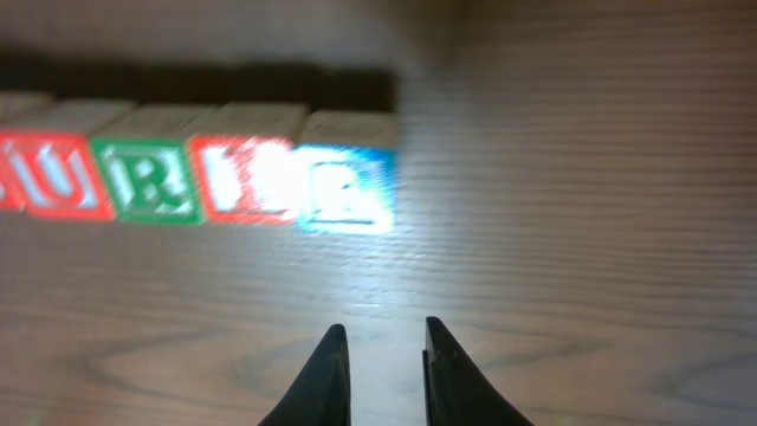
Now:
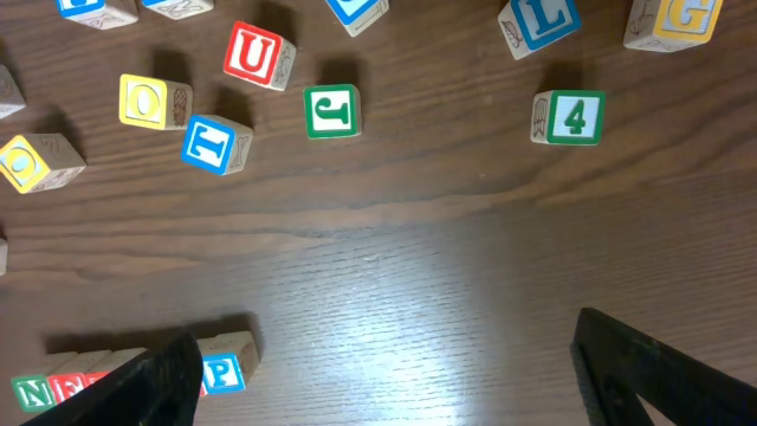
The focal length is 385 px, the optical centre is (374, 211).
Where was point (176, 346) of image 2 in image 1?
on the gripper
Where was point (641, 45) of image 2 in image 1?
out of view
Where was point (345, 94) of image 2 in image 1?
out of view
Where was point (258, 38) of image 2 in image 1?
out of view
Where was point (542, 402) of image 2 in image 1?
out of view
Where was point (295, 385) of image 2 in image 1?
[444, 229]
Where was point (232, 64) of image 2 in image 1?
out of view
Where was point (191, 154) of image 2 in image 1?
out of view
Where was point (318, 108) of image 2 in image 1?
out of view
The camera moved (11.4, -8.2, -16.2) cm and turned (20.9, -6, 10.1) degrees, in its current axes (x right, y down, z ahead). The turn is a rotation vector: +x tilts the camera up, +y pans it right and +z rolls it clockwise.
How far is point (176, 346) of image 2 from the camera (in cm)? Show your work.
Same point in image 1: it moves with the camera, so can't triangulate
Depth by eye ≈ 8.6 cm
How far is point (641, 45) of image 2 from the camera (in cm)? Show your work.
Same point in image 1: out of view, so can't triangulate
Depth by eye ≈ 22.6 cm
